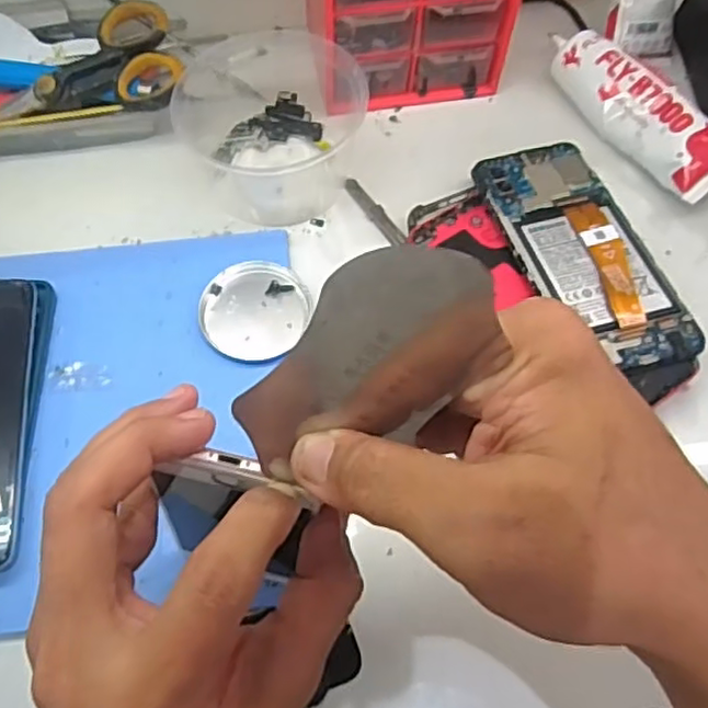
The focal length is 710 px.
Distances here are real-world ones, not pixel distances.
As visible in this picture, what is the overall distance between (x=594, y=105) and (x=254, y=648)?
0.411m

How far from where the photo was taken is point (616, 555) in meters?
0.176

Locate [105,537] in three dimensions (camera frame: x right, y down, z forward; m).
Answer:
(-0.074, 0.054, 0.211)

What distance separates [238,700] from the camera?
22.3 centimetres

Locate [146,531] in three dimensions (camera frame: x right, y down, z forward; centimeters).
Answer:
(-7.8, 6.6, 26.6)

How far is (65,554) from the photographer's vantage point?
20.5 cm

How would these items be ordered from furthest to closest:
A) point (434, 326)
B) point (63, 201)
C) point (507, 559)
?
point (63, 201)
point (434, 326)
point (507, 559)

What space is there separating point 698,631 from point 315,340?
11.9cm

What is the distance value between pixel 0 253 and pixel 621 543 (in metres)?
0.401

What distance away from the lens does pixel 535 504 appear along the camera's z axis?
17.3cm

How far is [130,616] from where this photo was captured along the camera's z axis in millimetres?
212

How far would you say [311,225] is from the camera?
456mm

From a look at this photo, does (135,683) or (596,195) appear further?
(596,195)

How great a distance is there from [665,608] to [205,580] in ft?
0.378

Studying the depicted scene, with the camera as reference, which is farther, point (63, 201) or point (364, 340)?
point (63, 201)

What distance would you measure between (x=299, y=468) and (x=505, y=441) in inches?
2.55

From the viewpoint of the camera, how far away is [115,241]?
449mm

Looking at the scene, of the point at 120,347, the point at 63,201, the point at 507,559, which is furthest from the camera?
the point at 63,201

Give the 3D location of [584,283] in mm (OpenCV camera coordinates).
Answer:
(129, -40, 410)

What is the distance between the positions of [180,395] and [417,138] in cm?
30.9

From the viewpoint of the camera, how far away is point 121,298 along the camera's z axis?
1.389 ft

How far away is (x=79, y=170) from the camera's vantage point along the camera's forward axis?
1.528 feet
